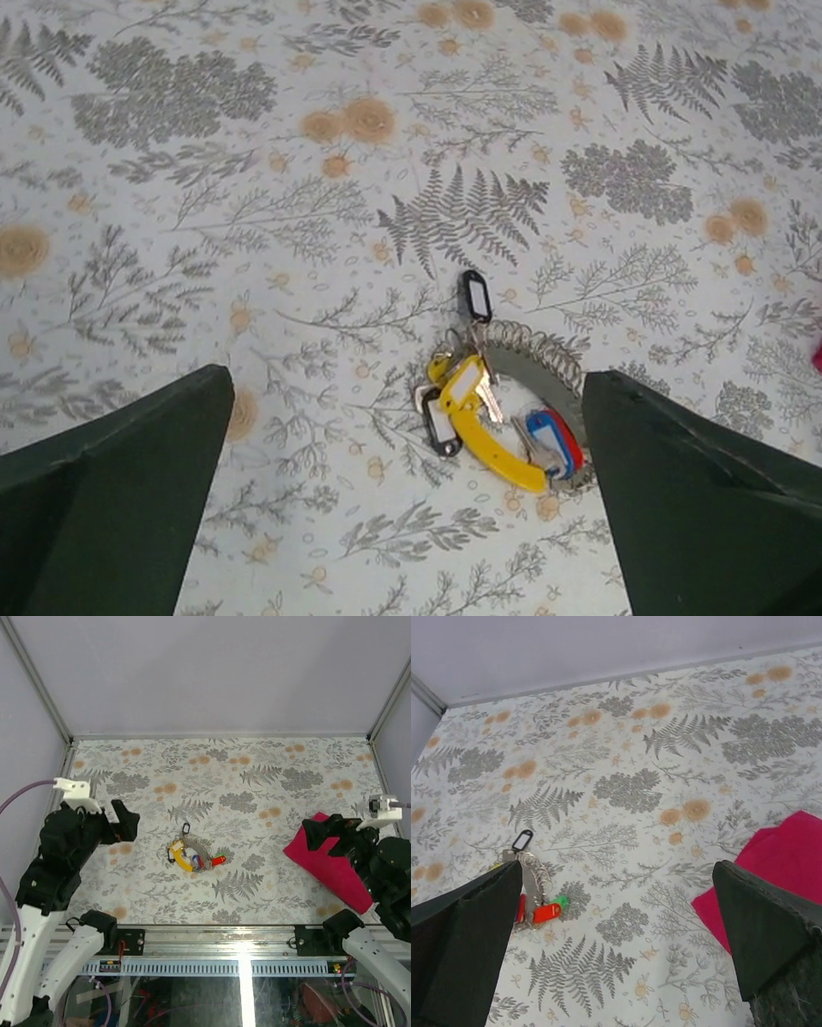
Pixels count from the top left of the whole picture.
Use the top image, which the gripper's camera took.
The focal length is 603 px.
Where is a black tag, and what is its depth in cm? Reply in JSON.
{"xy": [475, 295], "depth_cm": 45.7}
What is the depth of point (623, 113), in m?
0.57
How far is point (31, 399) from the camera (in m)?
0.37
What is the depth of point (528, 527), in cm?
41.7
